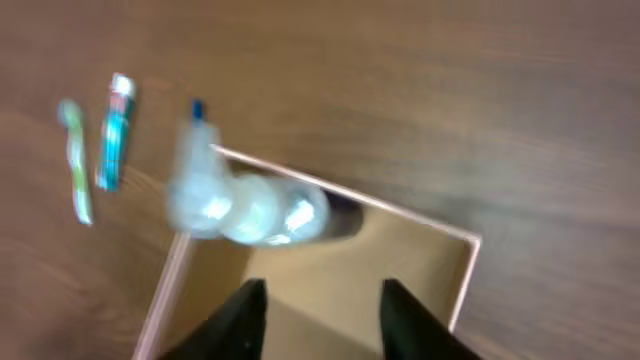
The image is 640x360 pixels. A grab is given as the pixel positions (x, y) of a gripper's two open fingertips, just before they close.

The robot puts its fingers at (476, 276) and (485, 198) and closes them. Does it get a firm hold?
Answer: No

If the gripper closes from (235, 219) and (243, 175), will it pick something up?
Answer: No

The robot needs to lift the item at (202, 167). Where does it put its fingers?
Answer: [[230, 118], [254, 274]]

